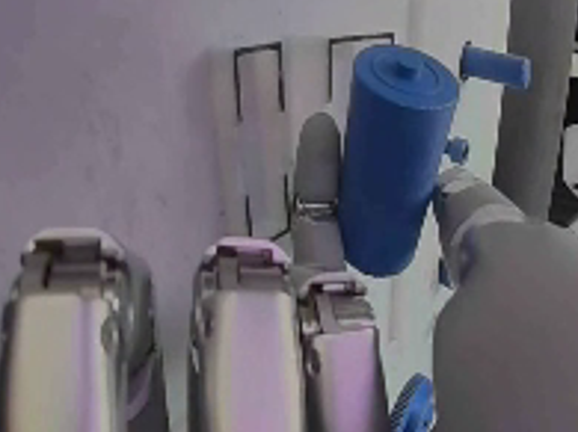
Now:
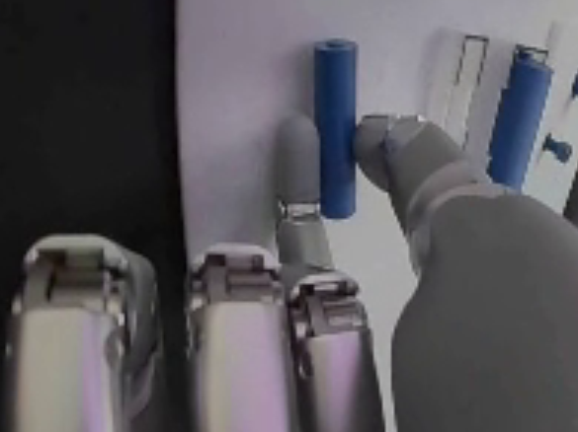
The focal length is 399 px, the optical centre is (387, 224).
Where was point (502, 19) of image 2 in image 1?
[321, 13]
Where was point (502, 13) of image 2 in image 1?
[320, 5]
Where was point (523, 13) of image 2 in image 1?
out of view
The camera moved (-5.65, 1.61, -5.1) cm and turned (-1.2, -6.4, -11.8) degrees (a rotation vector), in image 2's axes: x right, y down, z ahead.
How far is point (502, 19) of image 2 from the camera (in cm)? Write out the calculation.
In image 1: (321, 13)
Lens distortion: too large to triangulate
Estimated depth ≈ 19.8 cm
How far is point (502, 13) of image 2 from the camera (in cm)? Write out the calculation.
In image 1: (320, 5)
Lens distortion: too large to triangulate
Estimated depth ≈ 19.7 cm
